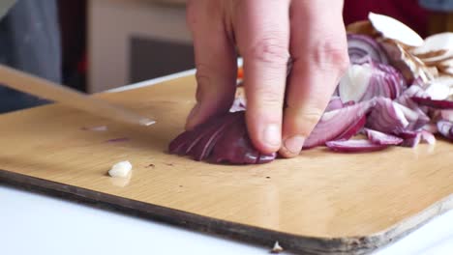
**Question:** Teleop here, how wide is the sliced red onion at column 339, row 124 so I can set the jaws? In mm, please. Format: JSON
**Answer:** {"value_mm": 17}

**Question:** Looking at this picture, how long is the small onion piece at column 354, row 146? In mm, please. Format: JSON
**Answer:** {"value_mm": 32}

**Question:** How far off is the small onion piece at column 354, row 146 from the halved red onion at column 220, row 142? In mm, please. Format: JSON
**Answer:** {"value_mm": 73}

